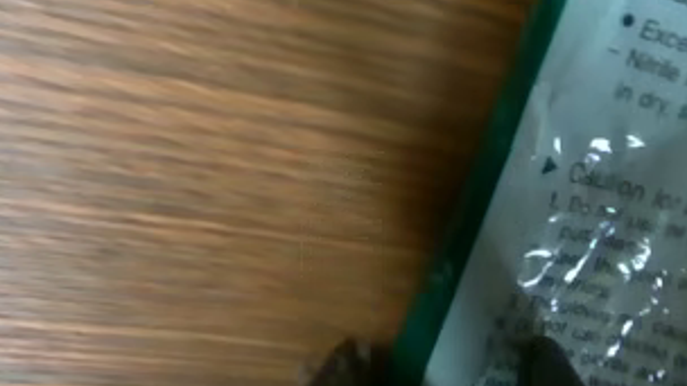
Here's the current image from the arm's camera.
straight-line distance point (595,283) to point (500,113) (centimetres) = 2.5
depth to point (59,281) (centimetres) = 9.2
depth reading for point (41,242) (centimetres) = 9.0
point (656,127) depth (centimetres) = 8.7
